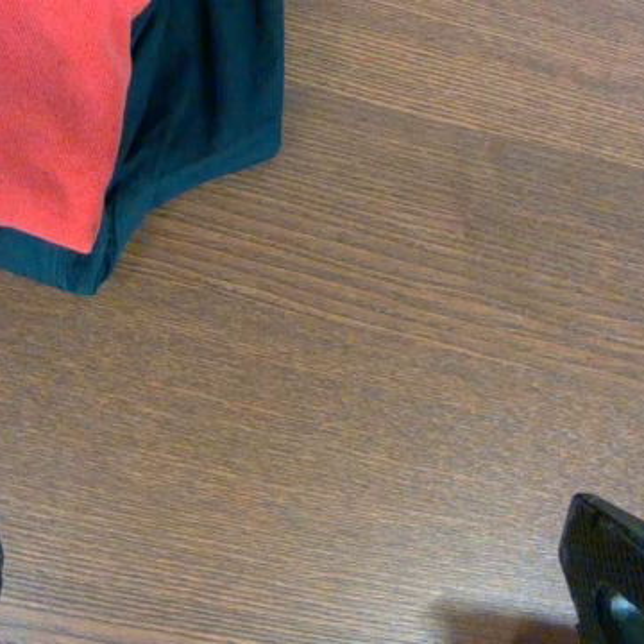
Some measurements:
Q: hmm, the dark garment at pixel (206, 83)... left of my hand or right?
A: Left.
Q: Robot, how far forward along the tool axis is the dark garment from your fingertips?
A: 20.2cm.
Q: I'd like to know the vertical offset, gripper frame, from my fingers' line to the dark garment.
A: Up 5.5cm.
